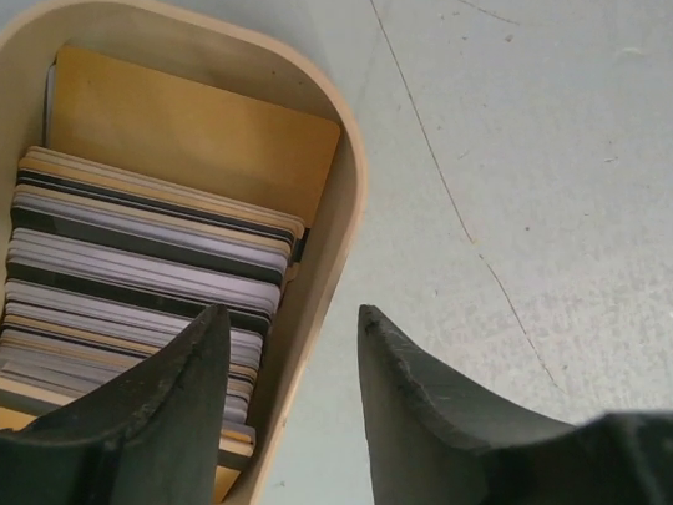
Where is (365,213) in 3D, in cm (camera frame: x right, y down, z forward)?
(1.0, -1.3, 18.4)

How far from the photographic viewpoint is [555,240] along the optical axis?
0.190m

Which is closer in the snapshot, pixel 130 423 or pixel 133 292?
pixel 130 423

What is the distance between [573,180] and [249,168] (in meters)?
0.106

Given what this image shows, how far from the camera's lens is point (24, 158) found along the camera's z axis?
151 millimetres

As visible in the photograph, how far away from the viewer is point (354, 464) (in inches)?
9.00

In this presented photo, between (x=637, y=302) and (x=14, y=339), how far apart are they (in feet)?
0.710

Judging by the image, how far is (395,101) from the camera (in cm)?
16.9

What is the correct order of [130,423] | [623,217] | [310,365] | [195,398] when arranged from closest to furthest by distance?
[130,423] → [195,398] → [623,217] → [310,365]

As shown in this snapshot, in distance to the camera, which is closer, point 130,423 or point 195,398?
point 130,423

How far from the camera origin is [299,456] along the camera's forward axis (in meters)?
0.226

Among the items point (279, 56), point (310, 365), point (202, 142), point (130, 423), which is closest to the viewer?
point (130, 423)

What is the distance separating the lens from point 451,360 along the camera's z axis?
0.209 m

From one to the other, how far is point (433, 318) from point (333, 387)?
48mm

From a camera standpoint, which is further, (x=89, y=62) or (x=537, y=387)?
(x=537, y=387)

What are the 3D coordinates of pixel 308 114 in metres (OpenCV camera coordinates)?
(-0.009, -0.040, 0.156)

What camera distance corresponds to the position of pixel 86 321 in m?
0.168

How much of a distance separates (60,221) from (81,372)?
0.050 meters

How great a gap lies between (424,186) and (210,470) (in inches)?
4.48

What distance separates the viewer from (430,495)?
0.065 m

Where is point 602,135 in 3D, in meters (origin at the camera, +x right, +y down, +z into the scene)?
(0.084, -0.037, 0.176)

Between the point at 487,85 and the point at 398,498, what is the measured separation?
0.128 metres

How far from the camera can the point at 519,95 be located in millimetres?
170
